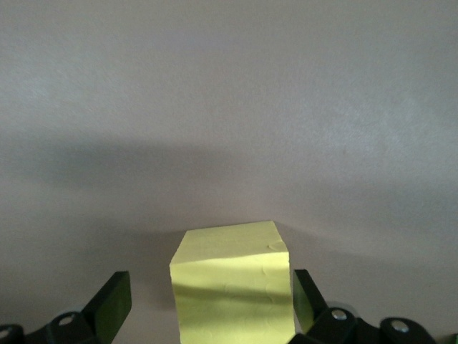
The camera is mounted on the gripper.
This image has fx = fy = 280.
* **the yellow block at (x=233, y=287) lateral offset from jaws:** 0.5 inches to the right.
